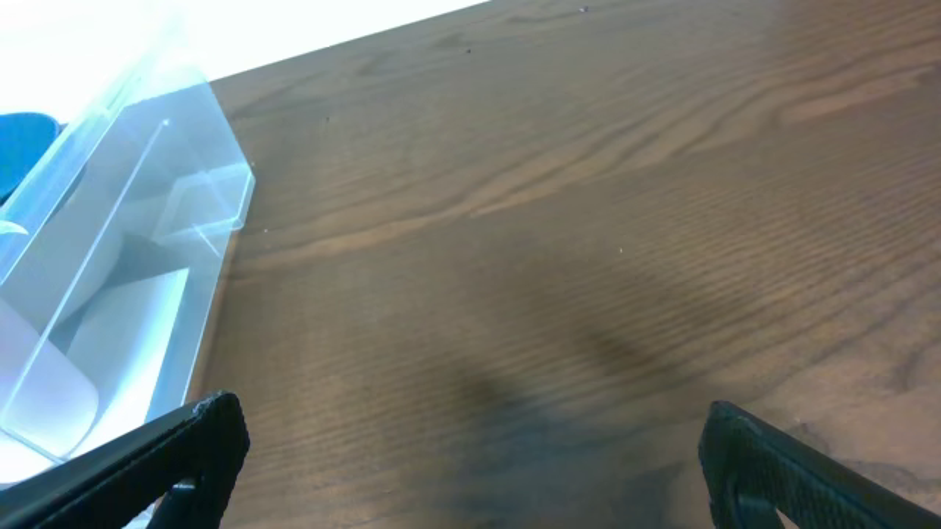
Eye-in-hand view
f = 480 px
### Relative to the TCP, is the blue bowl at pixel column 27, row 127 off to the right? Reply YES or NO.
NO

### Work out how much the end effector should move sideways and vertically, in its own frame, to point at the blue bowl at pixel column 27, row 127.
295mm left, 22mm up

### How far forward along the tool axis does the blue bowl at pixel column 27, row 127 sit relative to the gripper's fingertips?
251mm

